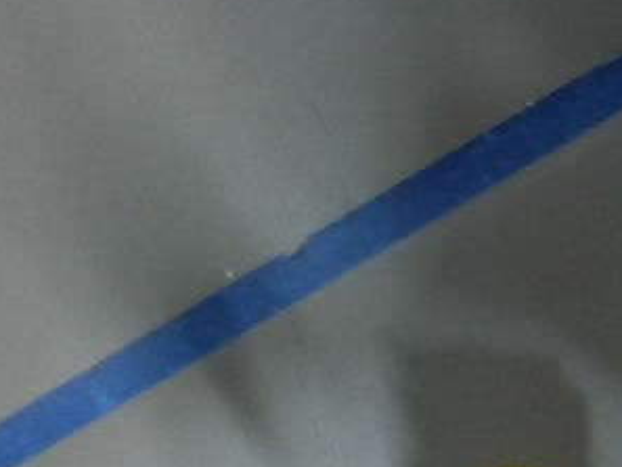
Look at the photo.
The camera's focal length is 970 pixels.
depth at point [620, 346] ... 190 mm
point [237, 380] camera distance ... 204 mm
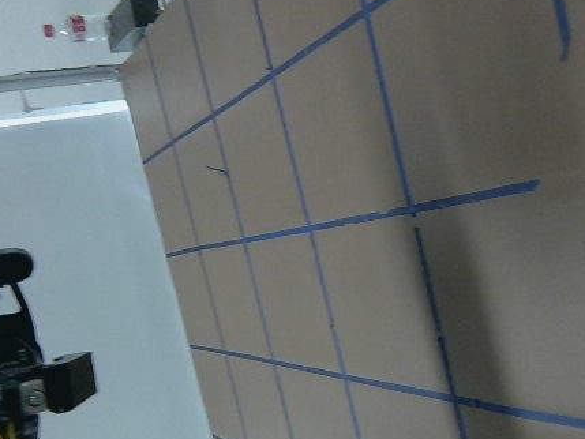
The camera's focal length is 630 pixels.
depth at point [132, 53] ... 1490 mm
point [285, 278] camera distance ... 1087 mm
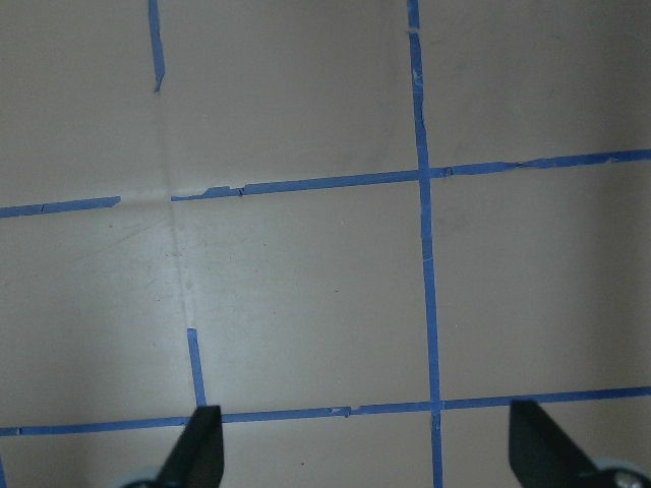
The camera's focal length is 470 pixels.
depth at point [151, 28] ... 449 mm
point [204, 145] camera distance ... 464 mm
